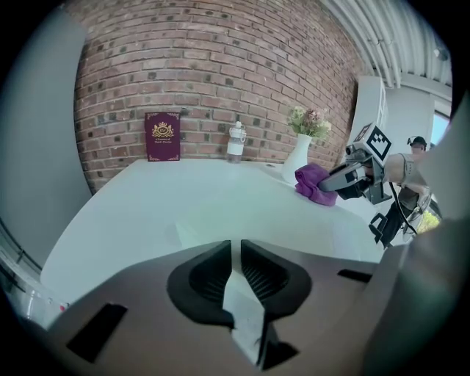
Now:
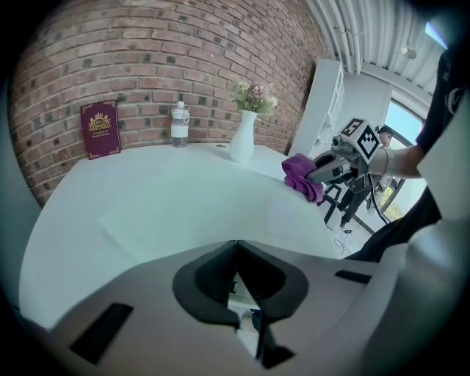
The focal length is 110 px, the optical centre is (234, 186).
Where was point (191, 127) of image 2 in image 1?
[245, 146]
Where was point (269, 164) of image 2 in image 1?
hidden
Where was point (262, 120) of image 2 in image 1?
[312, 143]
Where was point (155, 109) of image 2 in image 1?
[214, 126]
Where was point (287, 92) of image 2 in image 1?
[334, 114]
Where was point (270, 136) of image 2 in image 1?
[317, 158]
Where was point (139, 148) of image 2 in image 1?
[196, 159]
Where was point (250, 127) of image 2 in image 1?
[305, 150]
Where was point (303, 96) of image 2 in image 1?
[349, 117]
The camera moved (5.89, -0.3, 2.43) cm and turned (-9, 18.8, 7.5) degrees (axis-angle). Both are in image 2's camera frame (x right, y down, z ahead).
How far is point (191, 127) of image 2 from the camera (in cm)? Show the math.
Match in image 1: (245, 146)
Lens distortion: too large to triangulate
Depth ≈ 53.7 cm
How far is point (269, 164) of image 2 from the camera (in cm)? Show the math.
Match in image 1: hidden, so can't triangulate
Depth ≈ 52.1 cm
